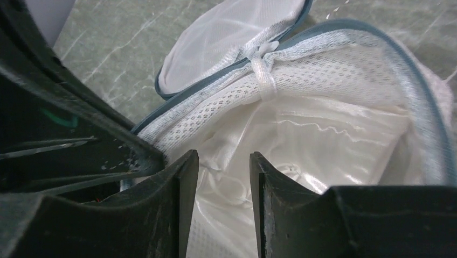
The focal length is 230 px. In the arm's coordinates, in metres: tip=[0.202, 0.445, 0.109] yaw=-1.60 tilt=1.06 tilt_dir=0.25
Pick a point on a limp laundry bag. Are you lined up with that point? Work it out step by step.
Limp laundry bag: at (370, 138)
Where the gripper would land if lowered straight down: (236, 157)
Gap right in the image: about 0.086 m
Gap up in the image: about 0.013 m
Image right, in the arm's axes = (cos(yaw), sin(yaw)) = (cos(-1.60), sin(-1.60)) = (-0.029, -1.000)
Image up, in the arm's axes = (-sin(yaw), cos(yaw)) = (1.000, -0.029)
Move = gap right * image right + gap up * image up = 0.086 * (-0.029, -1.000) + 0.013 * (1.000, -0.029) = (0.011, -0.086) m
New position = tip + move = (0.202, 0.445) + (0.011, -0.086) = (0.213, 0.359) m
Distance to move = sqrt(0.011^2 + (-0.086)^2) = 0.087 m
Lined up (within 0.02 m)? 0.087 >= 0.02, so no
